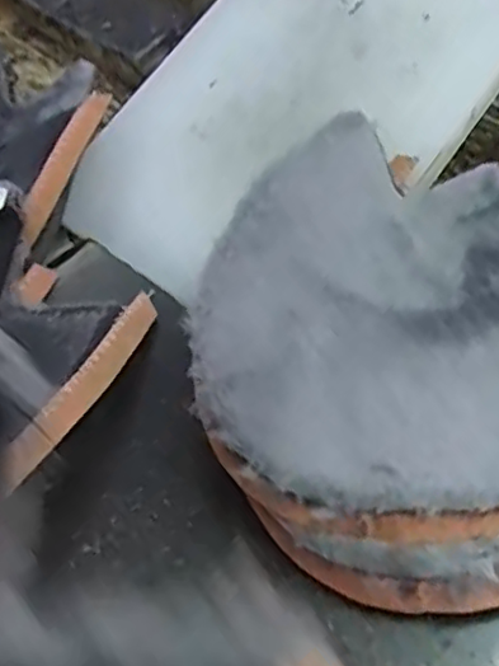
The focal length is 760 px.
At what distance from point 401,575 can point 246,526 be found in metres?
0.069

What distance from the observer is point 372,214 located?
0.386 m

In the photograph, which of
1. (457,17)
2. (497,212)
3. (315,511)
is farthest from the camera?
(457,17)

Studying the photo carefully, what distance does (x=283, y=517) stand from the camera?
0.320 metres

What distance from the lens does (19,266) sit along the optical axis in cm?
42.4

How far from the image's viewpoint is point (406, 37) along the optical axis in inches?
18.58

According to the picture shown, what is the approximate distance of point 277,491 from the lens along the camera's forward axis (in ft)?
1.030

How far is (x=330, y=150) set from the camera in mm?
397

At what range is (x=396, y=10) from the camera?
48.2 centimetres

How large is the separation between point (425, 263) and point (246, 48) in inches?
8.28

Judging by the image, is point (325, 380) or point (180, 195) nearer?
point (325, 380)

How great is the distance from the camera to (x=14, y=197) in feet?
1.337

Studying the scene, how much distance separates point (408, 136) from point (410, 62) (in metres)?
0.055

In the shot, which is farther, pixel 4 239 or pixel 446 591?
pixel 4 239

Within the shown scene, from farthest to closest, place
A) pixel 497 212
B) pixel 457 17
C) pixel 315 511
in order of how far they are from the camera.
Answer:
pixel 457 17 → pixel 497 212 → pixel 315 511

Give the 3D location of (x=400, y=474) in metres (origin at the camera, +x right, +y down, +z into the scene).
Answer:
(0.062, 0.058, 0.318)

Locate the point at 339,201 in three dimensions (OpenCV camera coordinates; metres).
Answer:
(0.046, -0.067, 0.384)

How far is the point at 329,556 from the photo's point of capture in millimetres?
319

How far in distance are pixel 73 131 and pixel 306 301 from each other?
19.7 centimetres

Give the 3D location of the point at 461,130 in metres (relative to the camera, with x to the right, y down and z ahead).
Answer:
(0.128, -0.122, 0.455)

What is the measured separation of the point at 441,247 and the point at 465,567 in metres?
0.156

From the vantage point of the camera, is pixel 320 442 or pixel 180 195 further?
pixel 180 195

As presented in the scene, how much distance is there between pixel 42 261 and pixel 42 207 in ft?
0.103
